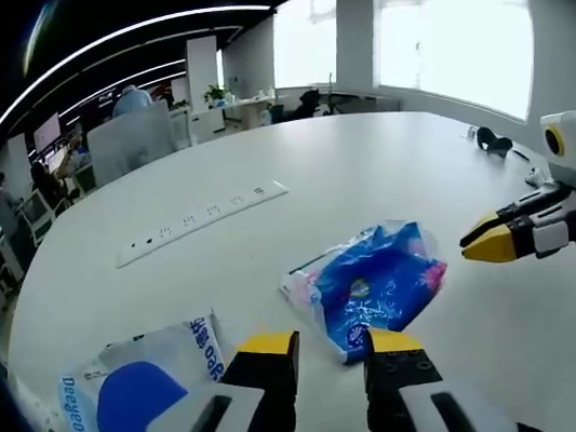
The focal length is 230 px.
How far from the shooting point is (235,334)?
0.562ft

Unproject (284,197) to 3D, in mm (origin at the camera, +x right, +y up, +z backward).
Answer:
(-5, 30, -361)

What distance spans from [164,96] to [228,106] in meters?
3.35

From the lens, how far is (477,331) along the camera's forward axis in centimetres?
12.9

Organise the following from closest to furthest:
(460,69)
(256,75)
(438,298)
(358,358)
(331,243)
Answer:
(358,358) → (438,298) → (331,243) → (460,69) → (256,75)

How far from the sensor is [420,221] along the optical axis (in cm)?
27.0

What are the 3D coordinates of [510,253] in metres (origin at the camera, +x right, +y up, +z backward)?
(0.172, -0.026, -0.114)

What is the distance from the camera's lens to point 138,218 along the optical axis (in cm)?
37.2

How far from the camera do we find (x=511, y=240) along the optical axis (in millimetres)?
111

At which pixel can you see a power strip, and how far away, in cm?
(198, 221), 32.9 cm

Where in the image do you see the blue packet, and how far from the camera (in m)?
(373,289), 0.173 m

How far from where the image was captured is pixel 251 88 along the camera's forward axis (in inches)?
181.25

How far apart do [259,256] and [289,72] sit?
4080 mm

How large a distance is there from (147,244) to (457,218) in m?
0.46

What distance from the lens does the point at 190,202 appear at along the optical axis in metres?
0.39

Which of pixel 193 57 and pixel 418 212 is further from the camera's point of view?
pixel 193 57

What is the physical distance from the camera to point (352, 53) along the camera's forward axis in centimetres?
221.0

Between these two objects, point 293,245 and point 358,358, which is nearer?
point 358,358

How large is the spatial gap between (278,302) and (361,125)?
801mm

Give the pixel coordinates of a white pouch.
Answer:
(134, 385)
